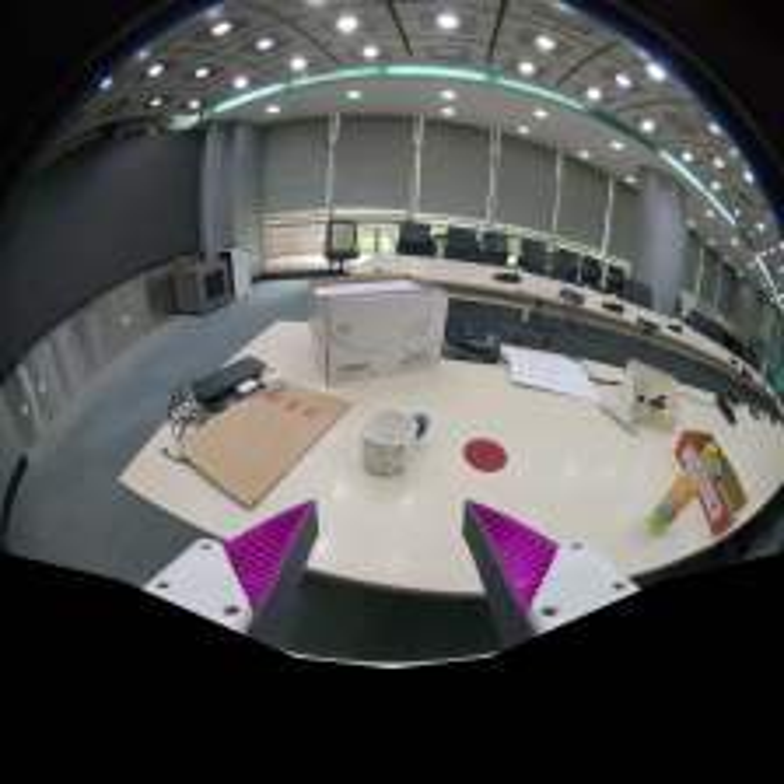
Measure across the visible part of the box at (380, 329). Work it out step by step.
True size ≈ 32.1 cm
Opposite edges: (317, 336), (443, 324)
Apparent size = √((443 − 317)² + (336 − 324)²) = 127 px
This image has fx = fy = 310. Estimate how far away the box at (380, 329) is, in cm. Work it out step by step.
Depth = focal length × true size ÷ apparent size = 310 × 32.1 ÷ 127 = 78.4 cm
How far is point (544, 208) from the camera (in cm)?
450.2
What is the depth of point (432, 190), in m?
4.41
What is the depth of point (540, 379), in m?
0.82
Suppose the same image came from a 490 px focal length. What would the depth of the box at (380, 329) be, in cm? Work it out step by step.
Depth = focal length × true size ÷ apparent size = 490 × 32.1 ÷ 127 = 123.9 cm
